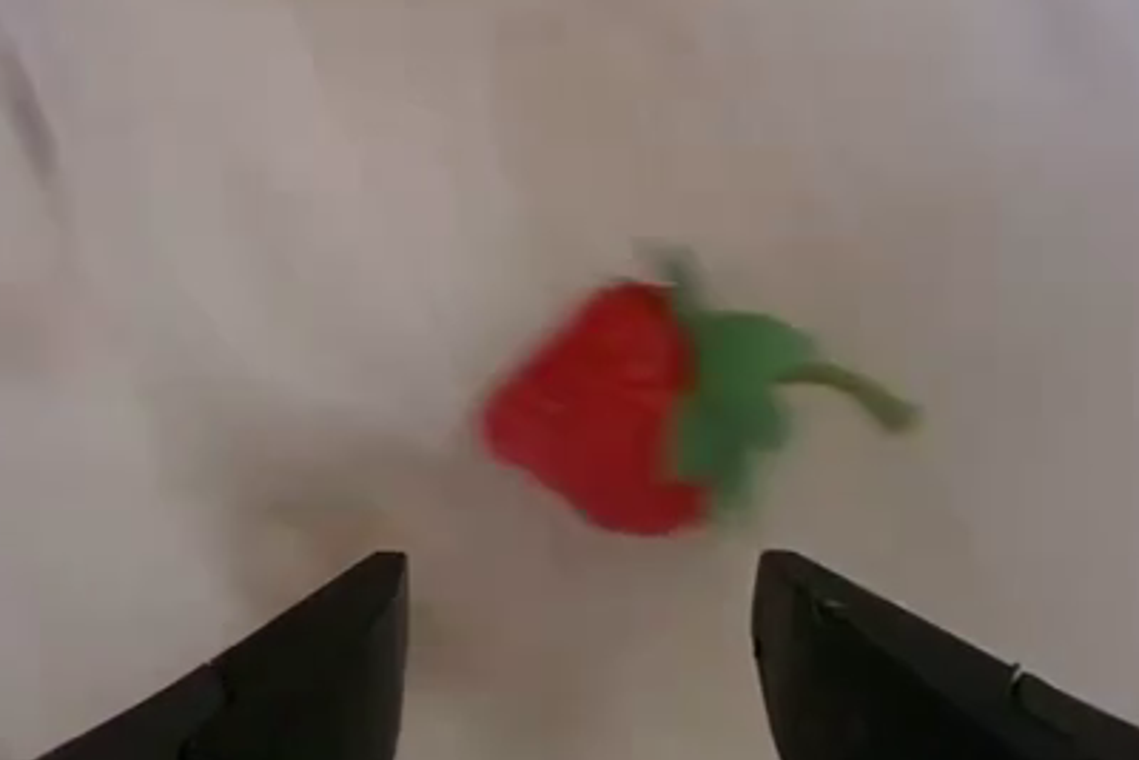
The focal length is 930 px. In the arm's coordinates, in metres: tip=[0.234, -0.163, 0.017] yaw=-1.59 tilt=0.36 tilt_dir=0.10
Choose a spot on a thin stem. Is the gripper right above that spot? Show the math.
Thin stem: at (889, 411)
Going straight down, the gripper lands at: (581, 573)
Gap right in the picture ≈ 0.045 m
Gap up in the picture ≈ 0.024 m
Picture right, in the arm's axes = (cos(yaw), sin(yaw)) = (cos(-1.59), sin(-1.59)) = (-0.019, -1.000)
Picture up, in the arm's axes = (-sin(yaw), cos(yaw)) = (1.000, -0.019)
Move = gap right × picture right + gap up × picture up = 0.045 × (-0.019, -1.000) + 0.024 × (1.000, -0.019) = (0.023, -0.045) m
New position = tip + move = (0.234, -0.163) + (0.023, -0.045) = (0.257, -0.208) m
Distance to move = √(0.023² + (-0.045)²) = 0.051 m
Lined up (within 0.02 m)? 0.051 ≥ 0.02, so no
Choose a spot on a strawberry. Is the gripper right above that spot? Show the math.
Strawberry: at (639, 411)
Going straight down, the gripper lands at: (581, 573)
Gap right in the picture ≈ 0.007 m
Gap up in the picture ≈ 0.023 m
Picture right, in the arm's axes = (cos(yaw), sin(yaw)) = (cos(-1.59), sin(-1.59)) = (-0.019, -1.000)
Picture up, in the arm's axes = (-sin(yaw), cos(yaw)) = (1.000, -0.019)
Move = gap right × picture right + gap up × picture up = 0.007 × (-0.019, -1.000) + 0.023 × (1.000, -0.019) = (0.023, -0.007) m
New position = tip + move = (0.234, -0.163) + (0.023, -0.007) = (0.257, -0.170) m
Distance to move = √(0.023² + (-0.007)²) = 0.024 m
Lined up (within 0.02 m)? 0.024 ≥ 0.02, so no
